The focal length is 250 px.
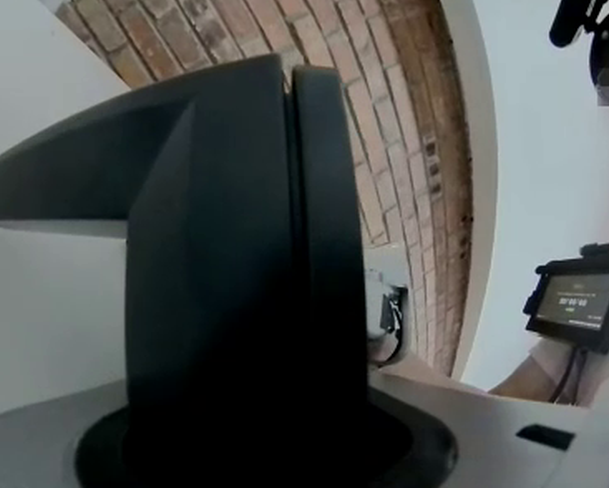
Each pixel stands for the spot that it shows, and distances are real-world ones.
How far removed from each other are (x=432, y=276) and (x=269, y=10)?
3.322 ft

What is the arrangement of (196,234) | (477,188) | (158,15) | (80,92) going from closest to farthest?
(196,234) < (80,92) < (158,15) < (477,188)

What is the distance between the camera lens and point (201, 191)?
0.078 metres

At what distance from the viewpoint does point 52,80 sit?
0.129 metres

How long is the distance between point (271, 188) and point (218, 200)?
1.8 cm

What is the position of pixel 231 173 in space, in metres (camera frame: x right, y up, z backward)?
(-0.024, 0.024, -0.079)

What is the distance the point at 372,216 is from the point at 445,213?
0.297 metres

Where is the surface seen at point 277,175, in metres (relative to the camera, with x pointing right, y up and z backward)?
(-0.008, 0.023, -0.079)

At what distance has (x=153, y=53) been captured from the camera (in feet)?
1.206

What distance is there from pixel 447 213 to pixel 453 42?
20.54 inches

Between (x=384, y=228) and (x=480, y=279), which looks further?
(x=480, y=279)

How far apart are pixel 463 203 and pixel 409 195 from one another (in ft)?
0.863

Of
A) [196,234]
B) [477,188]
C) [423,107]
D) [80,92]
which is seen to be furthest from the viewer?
[477,188]

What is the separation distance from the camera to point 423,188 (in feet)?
2.415

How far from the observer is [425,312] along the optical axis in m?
1.103

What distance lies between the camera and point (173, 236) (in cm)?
7.7

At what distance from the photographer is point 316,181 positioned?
8.3 centimetres

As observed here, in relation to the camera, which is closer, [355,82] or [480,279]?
[355,82]

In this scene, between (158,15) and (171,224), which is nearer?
(171,224)

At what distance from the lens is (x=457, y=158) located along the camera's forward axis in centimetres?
71.8

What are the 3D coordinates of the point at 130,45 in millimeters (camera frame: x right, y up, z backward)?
(-333, 404, -341)

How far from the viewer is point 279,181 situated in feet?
0.259

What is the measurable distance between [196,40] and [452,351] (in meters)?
1.926
